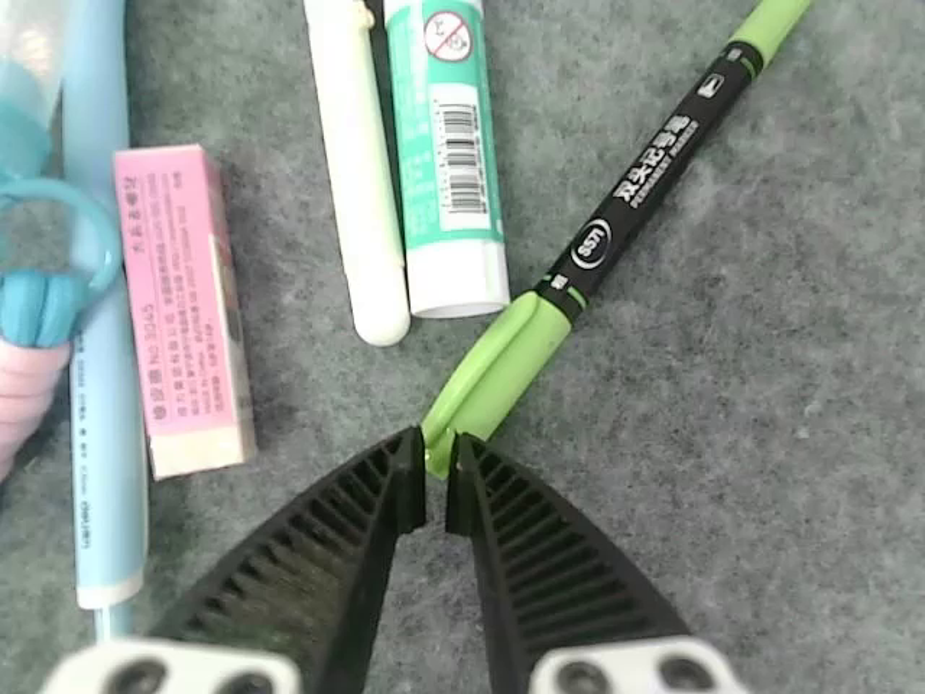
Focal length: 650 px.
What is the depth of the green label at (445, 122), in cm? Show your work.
Actual span ≈ 1.9 cm
Edge pixels: (397, 127), (490, 119)
Span in pixels = √((490 − 397)² + (127 − 119)²) = 93 px
Distance = focal length × actual span / span in pixels = 650 × 1.9 / 93 = 13.3 cm
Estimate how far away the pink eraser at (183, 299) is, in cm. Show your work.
Actual span ≈ 5.9 cm
Edge pixels: (164, 147), (205, 468)
Span in pixels = √((205 − 164)² + (468 − 147)²) = 324 px
Distance = focal length × actual span / span in pixels = 650 × 5.9 / 324 = 11.8 cm
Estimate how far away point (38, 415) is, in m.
0.119
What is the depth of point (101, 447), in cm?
11.7
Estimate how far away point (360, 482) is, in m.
0.112
